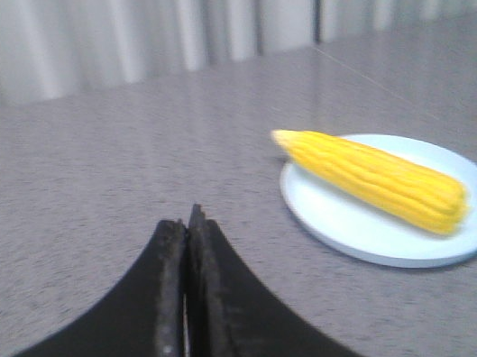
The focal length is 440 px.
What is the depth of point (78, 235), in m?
0.42
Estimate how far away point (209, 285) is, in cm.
8.6
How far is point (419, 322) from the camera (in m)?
0.31
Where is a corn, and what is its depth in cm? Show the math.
Location: (426, 197)
Edge pixels: (358, 198), (379, 149)
Span in the image = sqrt((379 - 358)^2 + (198 - 149)^2) = 53 px
True span: about 4.6 cm
Depth = focal length * true span / span in the image = 440 * 4.6 / 53 = 38.2 cm
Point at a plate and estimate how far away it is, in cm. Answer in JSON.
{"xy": [345, 223], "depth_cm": 39.3}
